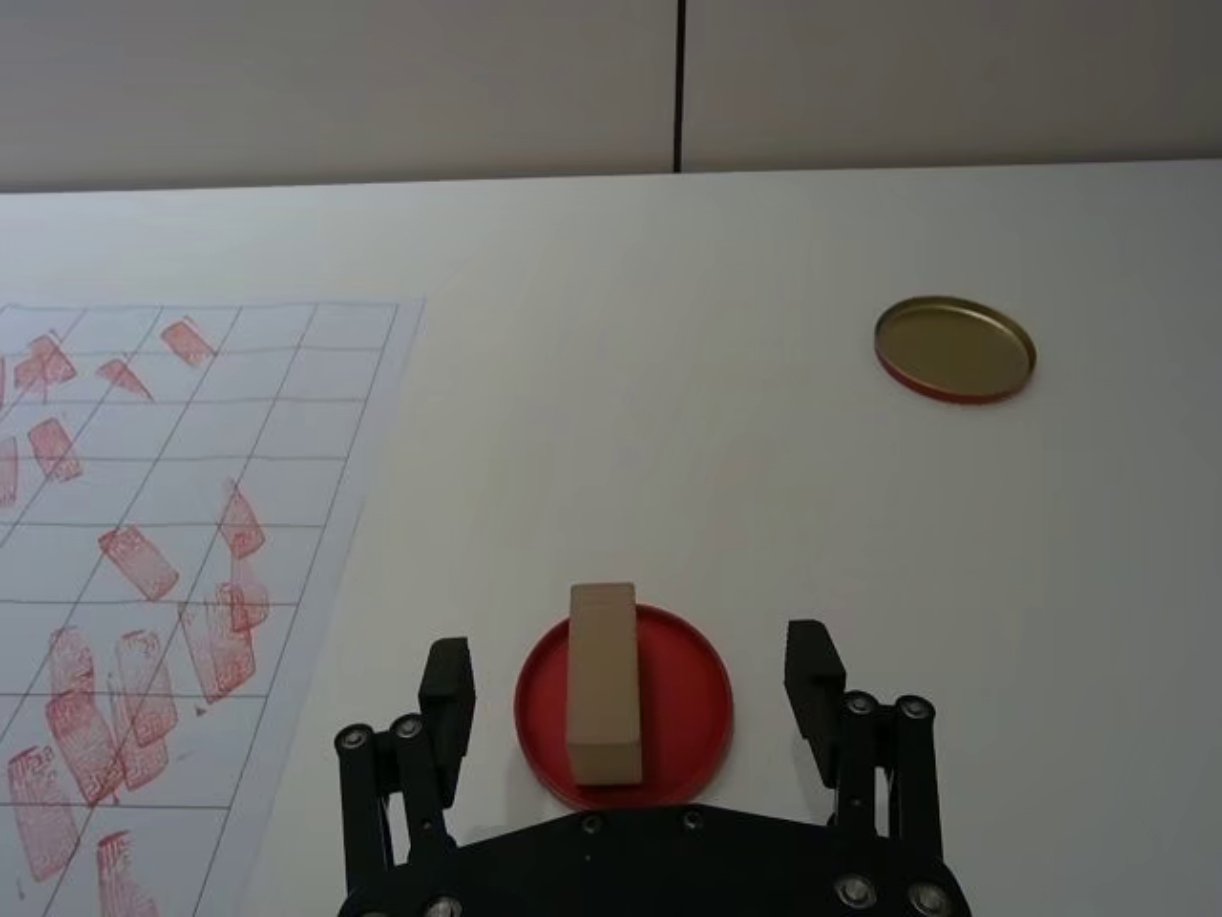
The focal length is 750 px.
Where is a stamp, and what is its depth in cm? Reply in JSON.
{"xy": [606, 684], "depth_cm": 19.5}
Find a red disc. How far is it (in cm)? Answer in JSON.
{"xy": [692, 713], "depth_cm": 22.4}
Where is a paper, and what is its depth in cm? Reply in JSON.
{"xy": [289, 409], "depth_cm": 31.8}
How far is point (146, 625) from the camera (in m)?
0.254
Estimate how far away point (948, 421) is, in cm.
30.7
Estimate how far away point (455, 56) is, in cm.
38.5
